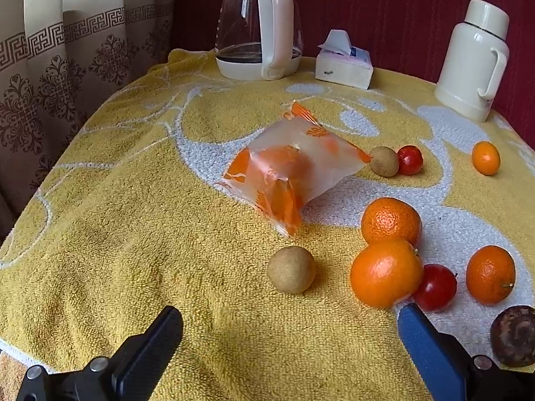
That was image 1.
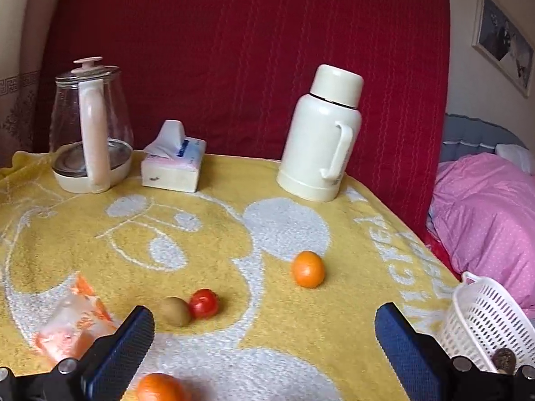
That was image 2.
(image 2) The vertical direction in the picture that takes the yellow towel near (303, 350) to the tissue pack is up.
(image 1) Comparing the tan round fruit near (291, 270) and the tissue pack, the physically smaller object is the tan round fruit.
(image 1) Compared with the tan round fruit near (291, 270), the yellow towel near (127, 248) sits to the left in the photo.
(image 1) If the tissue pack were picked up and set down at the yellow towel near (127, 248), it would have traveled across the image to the left.
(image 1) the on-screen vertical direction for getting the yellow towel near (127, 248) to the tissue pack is up
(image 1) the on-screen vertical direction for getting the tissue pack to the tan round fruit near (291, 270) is down
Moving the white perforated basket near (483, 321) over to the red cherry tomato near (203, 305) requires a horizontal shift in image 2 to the left.
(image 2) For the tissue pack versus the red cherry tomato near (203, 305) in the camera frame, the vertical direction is up.
